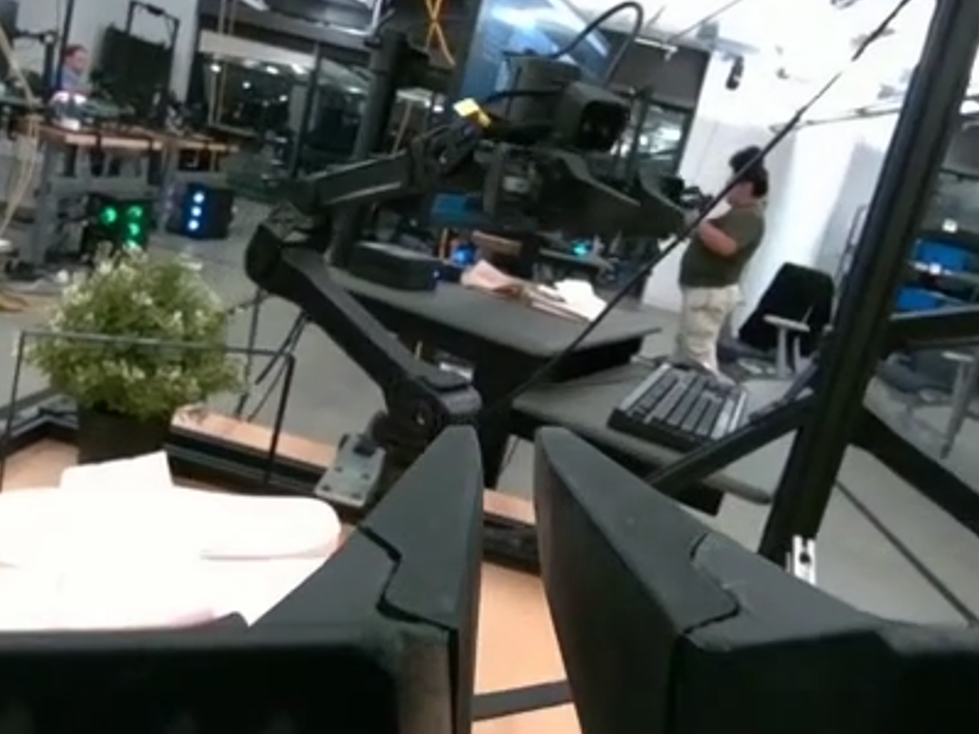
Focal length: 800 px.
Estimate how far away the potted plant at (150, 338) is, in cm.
68.1
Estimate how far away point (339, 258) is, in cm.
133.1
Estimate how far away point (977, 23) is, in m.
0.619
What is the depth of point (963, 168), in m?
5.008
